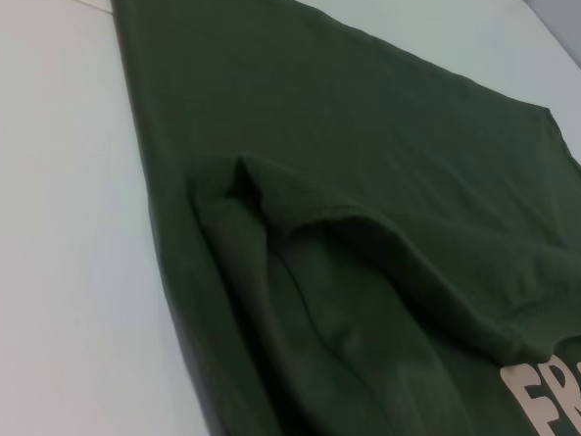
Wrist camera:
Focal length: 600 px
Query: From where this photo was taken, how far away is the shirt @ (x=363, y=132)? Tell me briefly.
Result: 39.8 cm or so.
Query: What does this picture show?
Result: It shows a rumpled dark green cloth item with some pale lettering, lying on a white surface.
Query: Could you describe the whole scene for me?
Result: A dark green piece of fabric, which looks like a garment, lies on a plain white surface with some folds and creases in it. Part of some pale, light-coloured lettering shows on the cloth in the lower right corner.
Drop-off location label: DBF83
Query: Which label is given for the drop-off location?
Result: DBF83
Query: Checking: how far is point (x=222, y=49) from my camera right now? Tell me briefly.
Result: Roughly 35.6 cm.
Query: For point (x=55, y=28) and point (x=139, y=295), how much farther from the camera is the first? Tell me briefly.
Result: Close to 7.2 cm.
